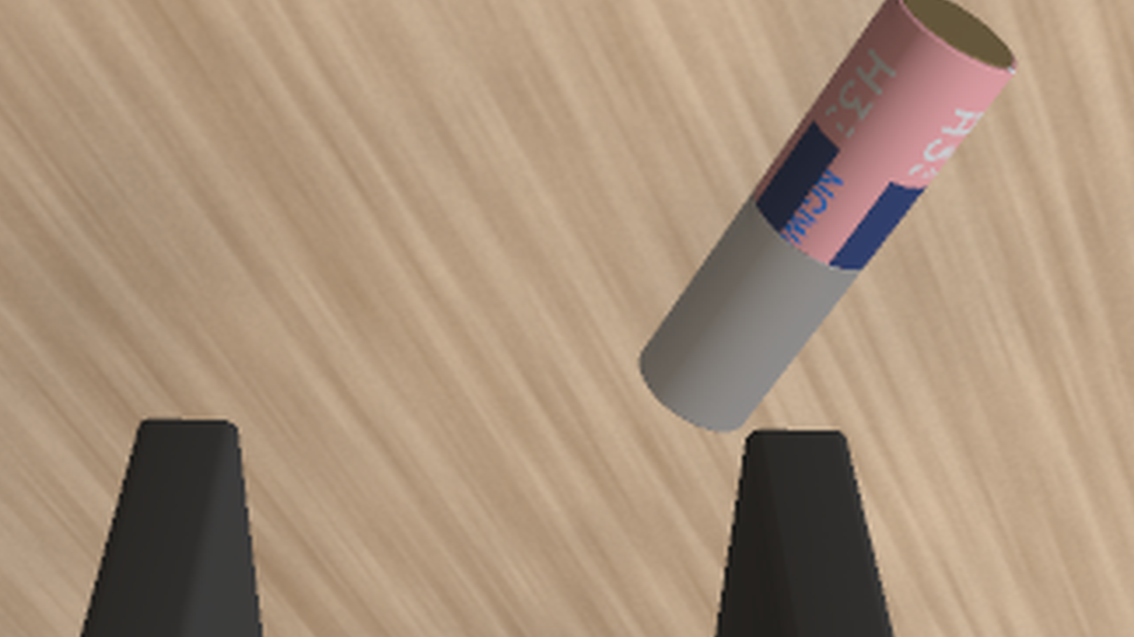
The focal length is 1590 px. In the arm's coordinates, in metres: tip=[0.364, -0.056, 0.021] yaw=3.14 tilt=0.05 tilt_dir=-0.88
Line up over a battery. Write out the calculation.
Battery: pixel (824, 204)
Spot straight below the gripper: (519, 71)
Gap right in the picture ≈ 0.031 m
Gap up in the picture ≈ -0.007 m
Picture right, in the arm's axes = (cos(yaw), sin(yaw)) = (cos(3.14), sin(3.14)) = (-1.000, 0.002)
Picture up, in the arm's axes = (-sin(yaw), cos(yaw)) = (-0.002, -1.000)
Move = gap right × picture right + gap up × picture up = 0.031 × (-1.000, 0.002) + (-0.007) × (-0.002, -1.000) = (-0.031, 0.007) m
Goal = tip + move = (0.364, -0.056) + (-0.031, 0.007) = (0.333, -0.049) m
Distance to move = √((-0.031)² + 0.007²) = 0.032 m
Lined up already (within 0.02 m)? 0.032 ≥ 0.02, so no
